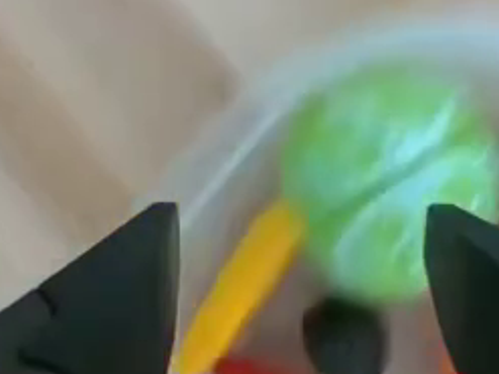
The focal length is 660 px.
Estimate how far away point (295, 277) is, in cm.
18.5
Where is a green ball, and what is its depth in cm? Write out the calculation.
Location: (392, 148)
Endpoints: (308, 223), (492, 131)
Span in the image = √((492 − 308)² + (223 − 131)²) = 206 px
Physical span ≈ 4.8 cm
Depth = focal length × physical span ÷ span in the image = 660 × 4.8 ÷ 206 = 15.4 cm
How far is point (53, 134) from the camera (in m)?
0.200
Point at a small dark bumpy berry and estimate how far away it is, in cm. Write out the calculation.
Location: (344, 330)
Endpoints: (319, 371), (377, 313)
Span in the image = √((377 − 319)² + (371 − 313)²) = 82 px
Physical span ≈ 2.3 cm
Depth = focal length × physical span ÷ span in the image = 660 × 2.3 ÷ 82 = 18.5 cm
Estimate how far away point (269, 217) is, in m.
0.168
